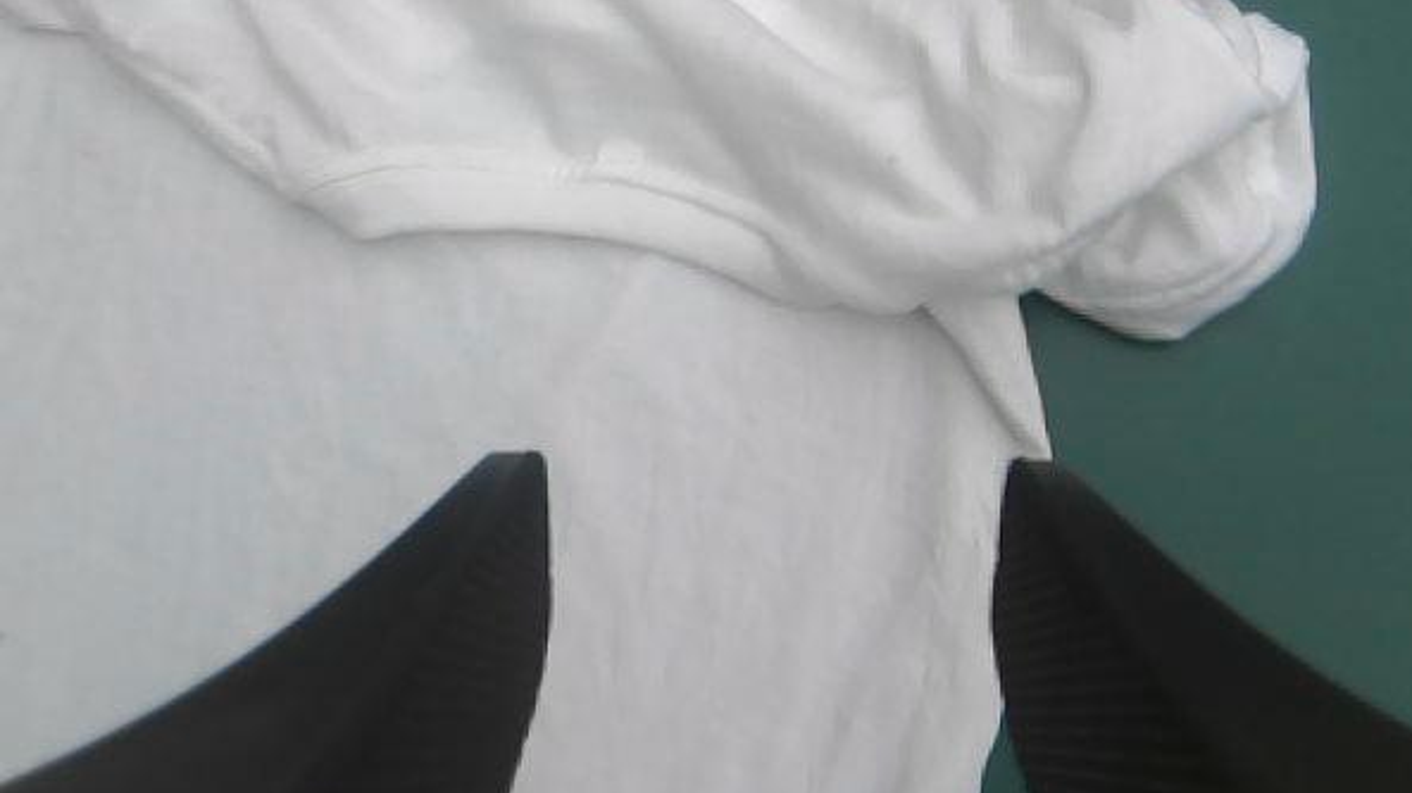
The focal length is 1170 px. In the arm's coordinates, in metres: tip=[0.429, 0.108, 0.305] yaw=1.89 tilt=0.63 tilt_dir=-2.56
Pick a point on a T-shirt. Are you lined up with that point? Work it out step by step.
T-shirt: pixel (410, 167)
Going straight down, the gripper lands at: (901, 534)
Offset right in the image ≈ -0.154 m
Offset up in the image ≈ 0.109 m
Image right, in the arm's axes = (cos(yaw), sin(yaw)) = (cos(1.89), sin(1.89)) = (-0.314, 0.949)
Image up, in the arm's axes = (-sin(yaw), cos(yaw)) = (-0.949, -0.314)
Move = offset right × image right + offset up × image up = -0.154 × (-0.314, 0.949) + 0.109 × (-0.949, -0.314) = (-0.055, -0.180) m
Target = tip + move = (0.429, 0.108) + (-0.055, -0.180) = (0.374, -0.072) m
Length of the move = √((-0.055)² + (-0.180)²) = 0.188 m
Lined up (within 0.02 m)? 0.188 ≥ 0.02, so no
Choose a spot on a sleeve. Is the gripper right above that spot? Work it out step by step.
Sleeve: pixel (827, 113)
Going straight down, the gripper lands at: (901, 534)
Offset right in the image ≈ -0.020 m
Offset up in the image ≈ 0.121 m
Image right, in the arm's axes = (cos(yaw), sin(yaw)) = (cos(1.89), sin(1.89)) = (-0.314, 0.949)
Image up, in the arm's axes = (-sin(yaw), cos(yaw)) = (-0.949, -0.314)
Move = offset right × image right + offset up × image up = -0.020 × (-0.314, 0.949) + 0.121 × (-0.949, -0.314) = (-0.109, -0.057) m
Target = tip + move = (0.429, 0.108) + (-0.109, -0.057) = (0.320, 0.051) m
Length of the move = √((-0.109)² + (-0.057)²) = 0.123 m
Lined up (within 0.02 m)? 0.123 ≥ 0.02, so no
